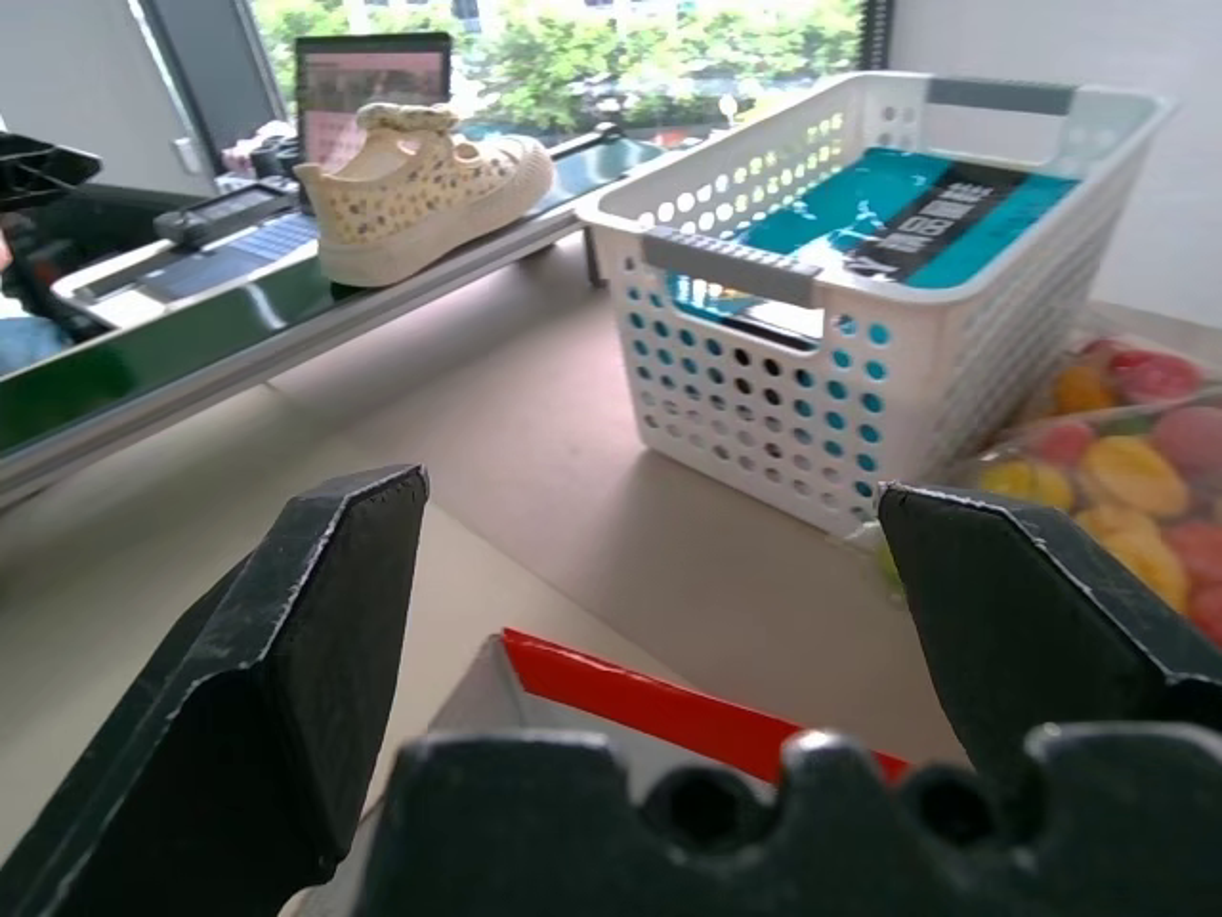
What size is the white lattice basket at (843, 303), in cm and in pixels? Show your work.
Physical size ≈ 25.1 cm
Endpoints: (634, 405), (1142, 160)
Size in pixels = √((1142 - 634)² + (405 - 160)²) = 564 px
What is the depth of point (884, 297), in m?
0.24
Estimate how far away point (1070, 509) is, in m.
0.26
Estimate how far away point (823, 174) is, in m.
0.47
